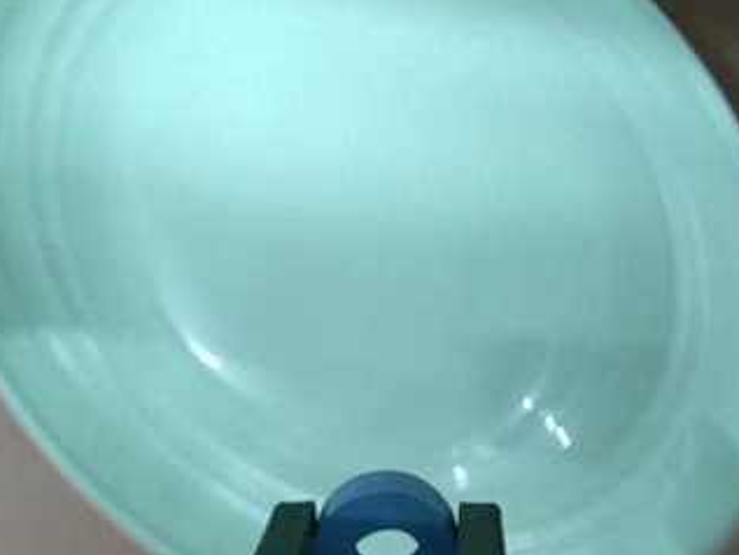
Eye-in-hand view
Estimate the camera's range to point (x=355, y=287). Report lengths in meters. About 0.213 m.
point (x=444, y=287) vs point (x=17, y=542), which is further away Point (x=17, y=542).
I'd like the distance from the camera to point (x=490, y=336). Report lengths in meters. About 0.205 m.
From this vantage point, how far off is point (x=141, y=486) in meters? About 0.253 m.
